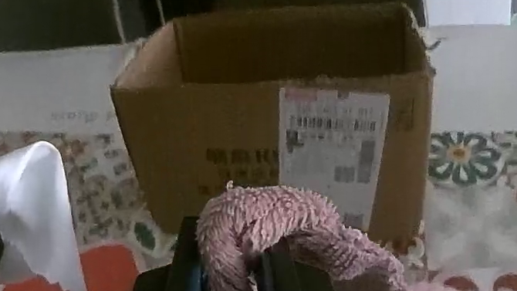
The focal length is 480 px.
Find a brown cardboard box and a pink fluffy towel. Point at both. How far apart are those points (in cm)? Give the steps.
Brown cardboard box: at (203, 118), depth ≈ 34.2 cm
Pink fluffy towel: at (241, 222), depth ≈ 10.4 cm
Offset across the image ≈ 2.7 cm
Depth offset = 34.2 − 10.4 = 23.8 cm
Distance = √(offset across the image² + depth offset²) = √(2.7² + 23.8²) = 24.0 cm
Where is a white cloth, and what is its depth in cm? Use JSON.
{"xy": [18, 191], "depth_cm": 15.9}
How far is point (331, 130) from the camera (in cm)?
32.4
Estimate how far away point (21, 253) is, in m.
0.164
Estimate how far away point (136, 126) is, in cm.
36.3
